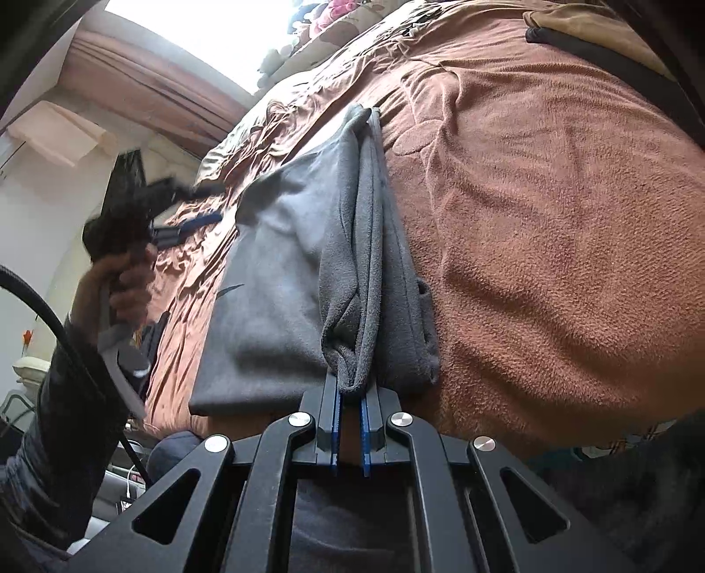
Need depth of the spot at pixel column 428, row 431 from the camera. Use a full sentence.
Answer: The spot at pixel column 428, row 431 sits 7.6 centimetres from the camera.
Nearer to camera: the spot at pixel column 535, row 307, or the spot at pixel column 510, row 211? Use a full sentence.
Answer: Between the spot at pixel column 535, row 307 and the spot at pixel column 510, row 211, the one closer to the camera is the spot at pixel column 535, row 307.
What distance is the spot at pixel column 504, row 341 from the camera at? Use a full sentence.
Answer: In this image, the depth of the spot at pixel column 504, row 341 is roughly 11.5 centimetres.
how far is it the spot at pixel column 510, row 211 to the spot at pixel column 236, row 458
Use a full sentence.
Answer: The direct distance between the spot at pixel column 510, row 211 and the spot at pixel column 236, row 458 works out to 17.5 centimetres.
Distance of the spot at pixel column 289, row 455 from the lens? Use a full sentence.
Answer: Measured from the camera, the spot at pixel column 289, row 455 is 6.7 centimetres away.
